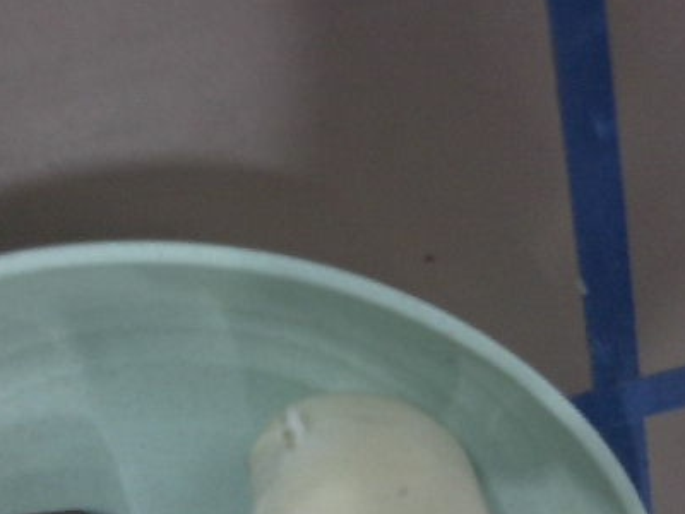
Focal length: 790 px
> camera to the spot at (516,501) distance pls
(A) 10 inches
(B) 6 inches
B
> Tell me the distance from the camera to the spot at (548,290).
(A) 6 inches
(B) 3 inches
A
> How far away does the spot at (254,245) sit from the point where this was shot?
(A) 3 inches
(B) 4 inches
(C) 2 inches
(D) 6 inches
D
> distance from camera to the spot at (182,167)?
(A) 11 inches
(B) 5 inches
B
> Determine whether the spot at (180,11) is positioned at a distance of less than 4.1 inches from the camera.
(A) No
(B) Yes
A
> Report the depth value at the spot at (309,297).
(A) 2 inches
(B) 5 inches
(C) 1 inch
B
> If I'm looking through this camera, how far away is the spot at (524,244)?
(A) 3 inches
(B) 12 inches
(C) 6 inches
C
